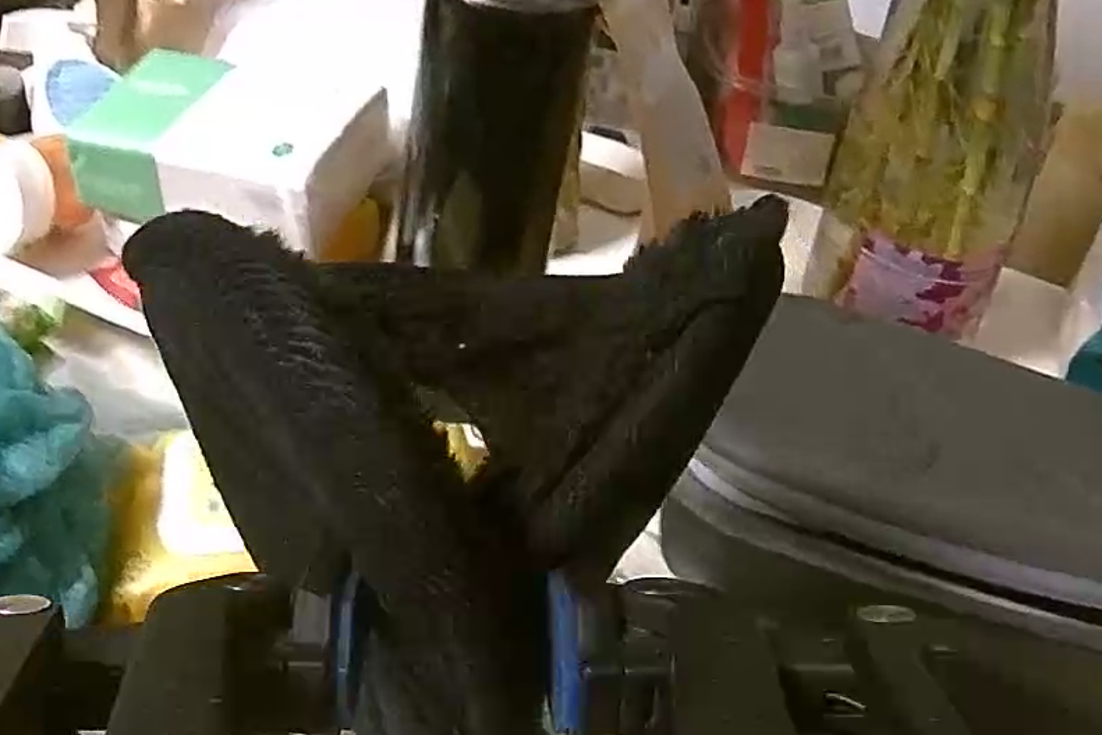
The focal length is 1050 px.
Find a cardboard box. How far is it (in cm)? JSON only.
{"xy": [276, 149], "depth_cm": 45.1}
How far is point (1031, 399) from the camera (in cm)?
38.2
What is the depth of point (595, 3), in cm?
35.4
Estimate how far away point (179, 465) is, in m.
0.357
